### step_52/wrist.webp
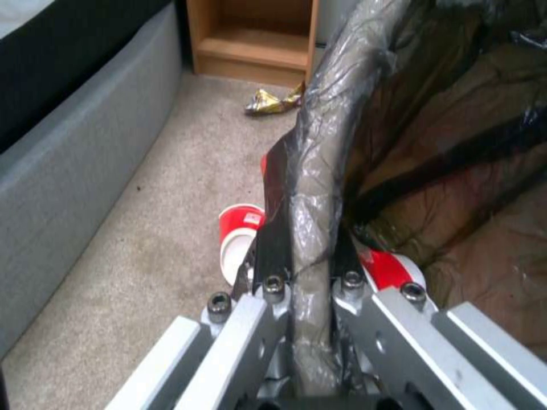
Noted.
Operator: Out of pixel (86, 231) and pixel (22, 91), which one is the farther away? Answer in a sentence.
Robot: Pixel (86, 231) lies farther out.
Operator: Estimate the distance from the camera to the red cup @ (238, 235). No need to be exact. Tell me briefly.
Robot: Maybe 470 millimeters.
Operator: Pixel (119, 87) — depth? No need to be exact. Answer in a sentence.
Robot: That's 560 millimeters.
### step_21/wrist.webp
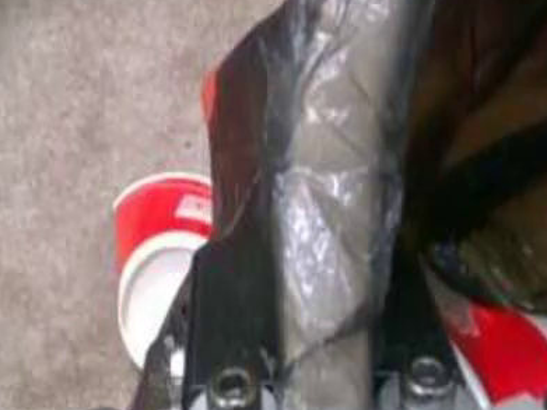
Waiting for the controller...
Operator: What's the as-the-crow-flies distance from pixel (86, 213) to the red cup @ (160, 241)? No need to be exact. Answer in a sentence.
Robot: It's about 143 millimeters.
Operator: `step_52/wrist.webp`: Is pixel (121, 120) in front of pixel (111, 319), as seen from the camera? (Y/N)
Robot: N
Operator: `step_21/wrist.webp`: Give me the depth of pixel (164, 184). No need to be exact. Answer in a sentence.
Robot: Pixel (164, 184) sits about 533 millimeters away.
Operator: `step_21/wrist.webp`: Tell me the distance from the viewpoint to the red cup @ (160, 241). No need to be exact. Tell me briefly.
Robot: Approximately 476 millimeters.
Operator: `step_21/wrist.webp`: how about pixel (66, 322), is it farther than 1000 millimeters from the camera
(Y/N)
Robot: N
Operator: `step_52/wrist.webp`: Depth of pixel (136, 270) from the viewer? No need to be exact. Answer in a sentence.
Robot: Its depth is about 521 millimeters.
